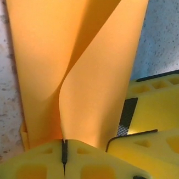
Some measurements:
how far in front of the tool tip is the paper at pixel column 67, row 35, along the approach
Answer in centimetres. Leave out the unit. 1.5
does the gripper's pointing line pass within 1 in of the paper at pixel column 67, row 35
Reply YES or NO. NO.
